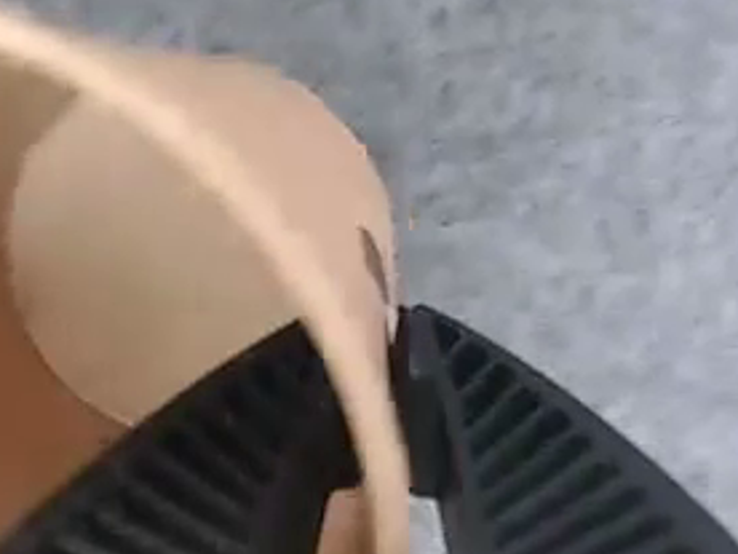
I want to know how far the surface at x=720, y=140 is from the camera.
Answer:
About 7.9 inches.
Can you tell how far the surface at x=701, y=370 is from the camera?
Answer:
About 8.1 inches.
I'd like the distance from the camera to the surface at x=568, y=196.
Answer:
About 7.7 inches.
